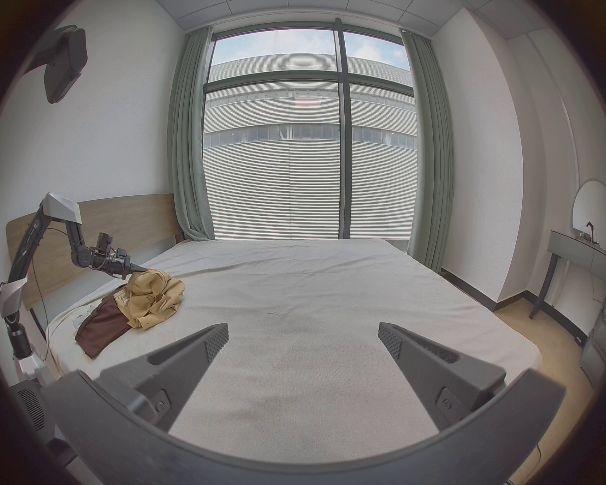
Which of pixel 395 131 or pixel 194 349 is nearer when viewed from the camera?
pixel 194 349

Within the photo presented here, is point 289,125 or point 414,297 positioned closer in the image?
point 414,297

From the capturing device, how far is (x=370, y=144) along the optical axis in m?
1.315

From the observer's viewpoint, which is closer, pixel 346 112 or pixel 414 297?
pixel 414 297

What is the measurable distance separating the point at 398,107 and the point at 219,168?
1901 mm

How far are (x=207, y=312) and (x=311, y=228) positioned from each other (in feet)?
4.092

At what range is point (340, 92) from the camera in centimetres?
121.6

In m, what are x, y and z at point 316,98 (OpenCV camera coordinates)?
(0.130, -1.414, 1.281)

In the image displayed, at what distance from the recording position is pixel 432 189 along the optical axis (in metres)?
1.256

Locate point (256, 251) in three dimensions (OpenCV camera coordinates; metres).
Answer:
(-0.340, 0.064, 1.175)

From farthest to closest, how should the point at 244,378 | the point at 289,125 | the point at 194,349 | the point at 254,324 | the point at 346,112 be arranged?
the point at 289,125 → the point at 346,112 → the point at 254,324 → the point at 244,378 → the point at 194,349

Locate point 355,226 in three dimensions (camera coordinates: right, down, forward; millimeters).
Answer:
(498, -152, 1500)

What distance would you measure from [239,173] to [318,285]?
1.307 m

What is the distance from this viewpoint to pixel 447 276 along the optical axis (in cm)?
141.1

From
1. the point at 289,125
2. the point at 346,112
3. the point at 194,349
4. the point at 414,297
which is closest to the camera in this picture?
the point at 194,349

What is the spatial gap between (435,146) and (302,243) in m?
1.586

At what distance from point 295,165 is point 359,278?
1186 mm

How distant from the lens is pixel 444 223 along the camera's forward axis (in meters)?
1.335

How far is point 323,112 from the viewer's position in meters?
1.324

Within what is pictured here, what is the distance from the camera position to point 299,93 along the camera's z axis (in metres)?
1.261

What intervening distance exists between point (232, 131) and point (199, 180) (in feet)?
1.862

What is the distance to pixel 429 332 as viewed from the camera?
378 millimetres

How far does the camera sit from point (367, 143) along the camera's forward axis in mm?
1312
